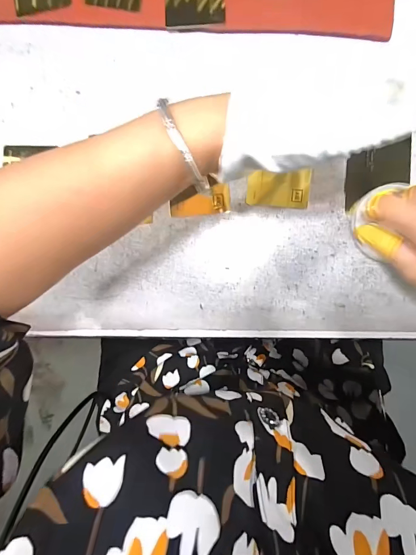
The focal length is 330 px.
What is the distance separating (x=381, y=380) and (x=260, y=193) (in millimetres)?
290

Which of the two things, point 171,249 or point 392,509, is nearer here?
point 392,509

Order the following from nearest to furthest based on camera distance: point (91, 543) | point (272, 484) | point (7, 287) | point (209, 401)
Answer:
point (91, 543), point (272, 484), point (7, 287), point (209, 401)

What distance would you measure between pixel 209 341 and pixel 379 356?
23.2 centimetres

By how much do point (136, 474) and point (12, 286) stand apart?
0.362ft

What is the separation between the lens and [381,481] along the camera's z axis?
0.512 ft

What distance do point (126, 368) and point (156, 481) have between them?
0.31m

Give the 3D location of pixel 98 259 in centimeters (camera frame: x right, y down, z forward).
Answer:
(-9.6, -1.7, 30.5)

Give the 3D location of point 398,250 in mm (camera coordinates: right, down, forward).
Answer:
(136, -19, 230)

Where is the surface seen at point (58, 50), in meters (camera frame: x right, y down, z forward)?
(-0.139, -0.212, 0.309)

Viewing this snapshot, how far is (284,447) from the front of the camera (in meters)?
0.17

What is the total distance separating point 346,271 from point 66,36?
0.33 m

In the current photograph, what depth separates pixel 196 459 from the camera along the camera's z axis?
15.8 cm

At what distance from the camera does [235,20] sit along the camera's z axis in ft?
0.92

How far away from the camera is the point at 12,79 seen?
1.031 ft

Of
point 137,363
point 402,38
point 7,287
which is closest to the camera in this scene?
point 7,287

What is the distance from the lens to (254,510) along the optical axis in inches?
5.81

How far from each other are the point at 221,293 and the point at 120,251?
9.7 cm

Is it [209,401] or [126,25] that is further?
[126,25]

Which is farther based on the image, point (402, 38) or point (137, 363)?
point (137, 363)

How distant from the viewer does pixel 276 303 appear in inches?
11.24

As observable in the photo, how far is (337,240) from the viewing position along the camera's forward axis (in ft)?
0.91

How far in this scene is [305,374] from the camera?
0.38 meters
